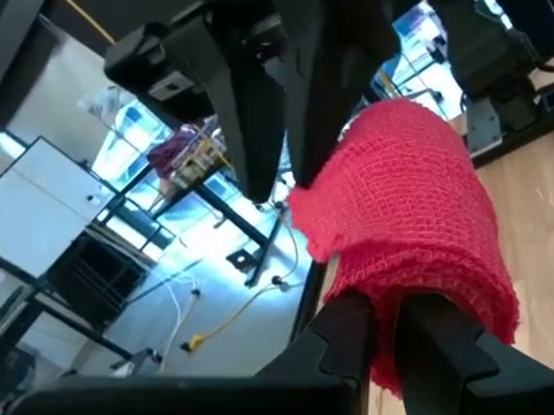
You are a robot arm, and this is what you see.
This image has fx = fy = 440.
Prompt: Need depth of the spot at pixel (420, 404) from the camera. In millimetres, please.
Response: Approximately 72 mm.

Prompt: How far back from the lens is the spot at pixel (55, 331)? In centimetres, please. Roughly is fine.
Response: Approximately 463 cm.

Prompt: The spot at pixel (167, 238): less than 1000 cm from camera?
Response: Yes.

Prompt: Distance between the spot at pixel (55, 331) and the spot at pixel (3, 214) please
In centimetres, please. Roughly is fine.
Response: Approximately 133 cm.

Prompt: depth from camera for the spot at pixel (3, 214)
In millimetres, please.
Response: Approximately 4073 mm.

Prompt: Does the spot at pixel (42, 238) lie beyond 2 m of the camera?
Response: Yes.

